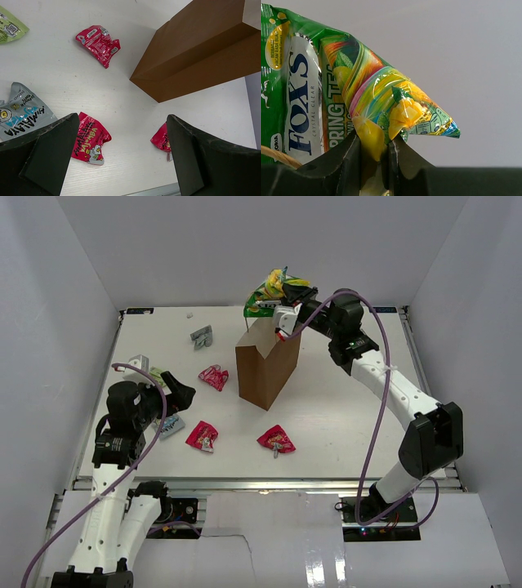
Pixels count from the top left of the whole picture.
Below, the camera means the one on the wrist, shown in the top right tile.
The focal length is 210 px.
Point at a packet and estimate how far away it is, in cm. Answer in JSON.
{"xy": [315, 98], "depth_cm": 13.7}
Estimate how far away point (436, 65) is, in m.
0.478
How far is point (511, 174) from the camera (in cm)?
3.3
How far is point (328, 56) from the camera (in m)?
0.128
